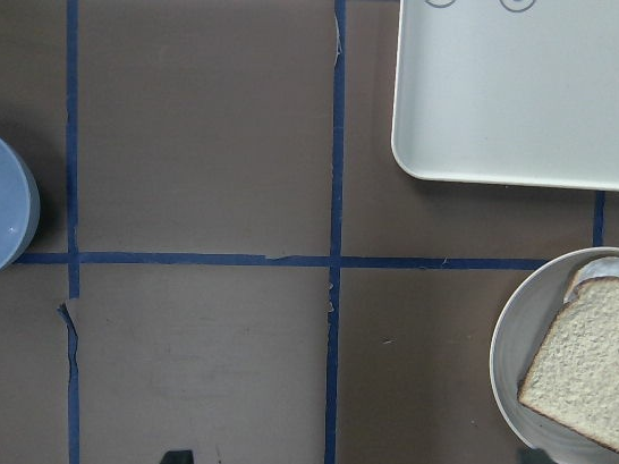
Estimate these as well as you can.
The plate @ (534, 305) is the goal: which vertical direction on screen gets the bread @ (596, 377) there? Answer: Up.
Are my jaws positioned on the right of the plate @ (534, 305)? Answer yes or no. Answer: No.
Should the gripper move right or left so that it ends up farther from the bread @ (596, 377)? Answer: Left.
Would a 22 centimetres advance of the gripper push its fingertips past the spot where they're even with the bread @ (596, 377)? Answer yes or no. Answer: No.
